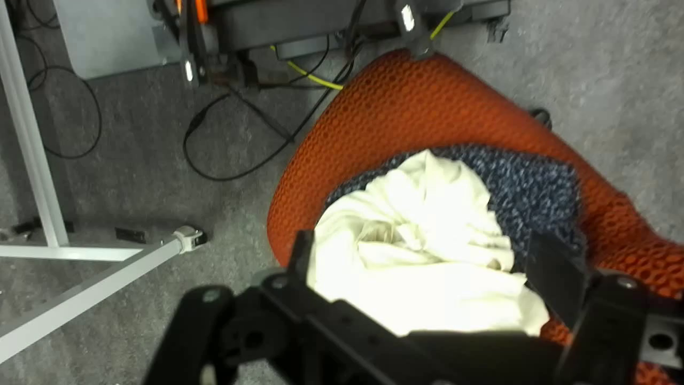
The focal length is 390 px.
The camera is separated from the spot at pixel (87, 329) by 1694 millimeters.
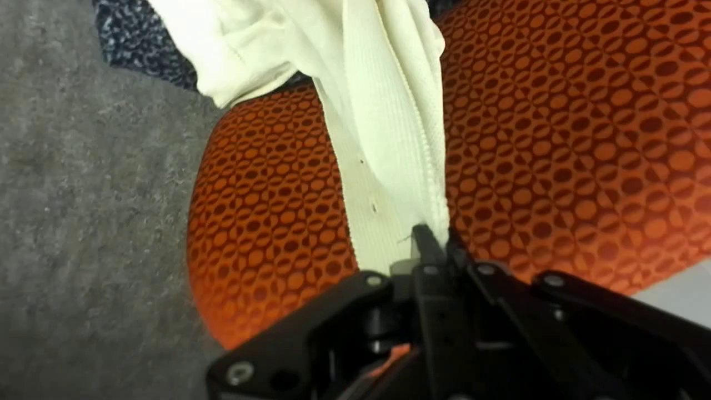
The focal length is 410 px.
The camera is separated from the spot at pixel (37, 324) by 1603 millimeters.
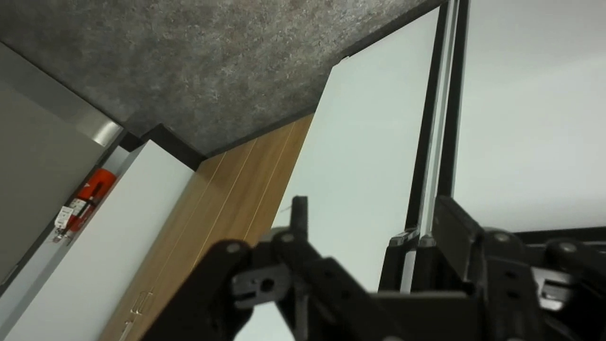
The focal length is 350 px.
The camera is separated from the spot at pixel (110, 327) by 2112 millimeters.
